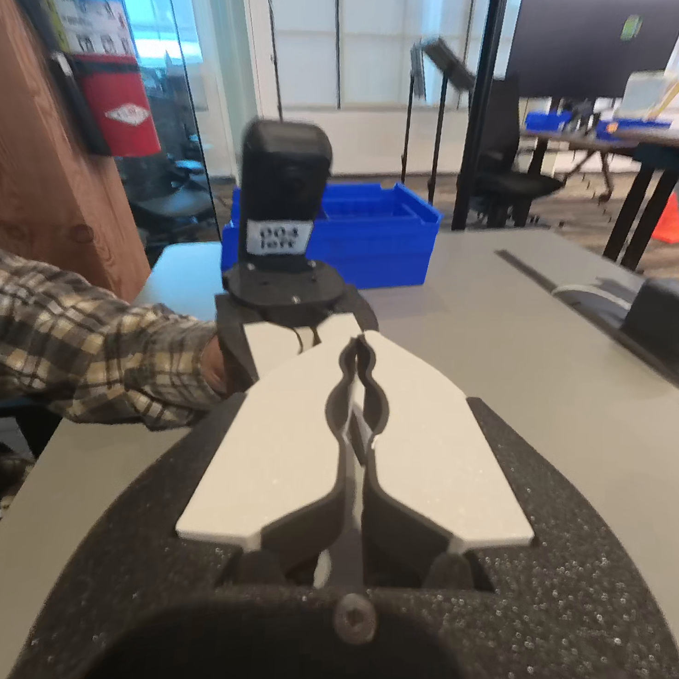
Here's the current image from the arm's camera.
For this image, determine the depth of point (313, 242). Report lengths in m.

Maybe 0.482 meters.

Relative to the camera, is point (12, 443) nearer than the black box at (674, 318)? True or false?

False

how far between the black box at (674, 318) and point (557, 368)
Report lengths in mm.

147 millimeters or so.

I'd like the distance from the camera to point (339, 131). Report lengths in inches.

It's roughly 185.4 inches from the lens.

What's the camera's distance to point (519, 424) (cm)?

About 31.6 centimeters from the camera.

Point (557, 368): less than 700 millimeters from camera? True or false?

True

